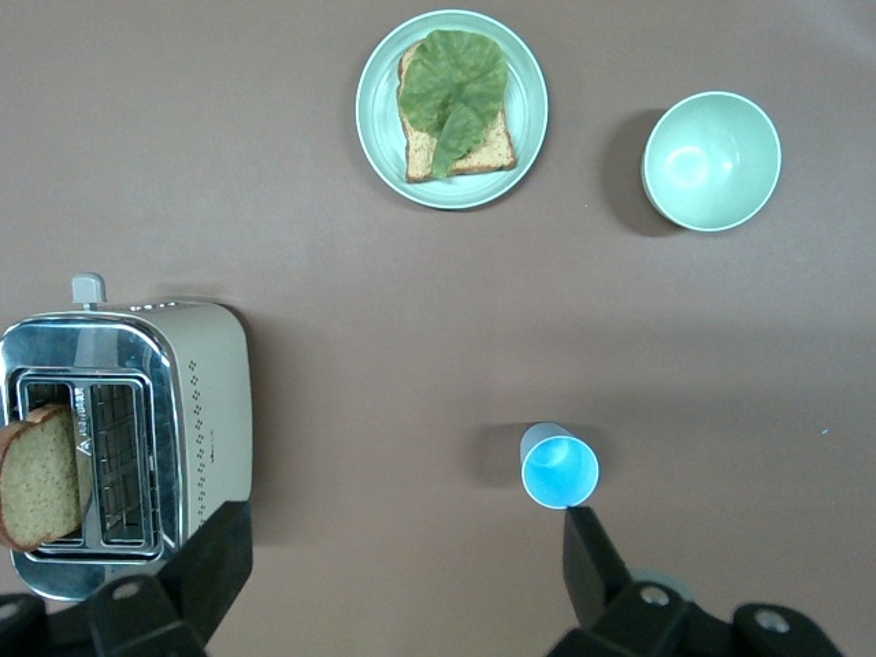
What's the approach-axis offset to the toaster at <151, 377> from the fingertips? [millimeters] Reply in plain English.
Along the tool axis, the toaster at <151, 377> sits beyond the tool tip by 265 mm.
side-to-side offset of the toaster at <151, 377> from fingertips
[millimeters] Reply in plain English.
The left/right gap between the gripper fingers and the toaster at <151, 377> measures 226 mm to the left.
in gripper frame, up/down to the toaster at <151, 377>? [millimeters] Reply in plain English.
The vertical component of the toaster at <151, 377>'s offset from the gripper axis, in the wrist image, is 4 mm up.
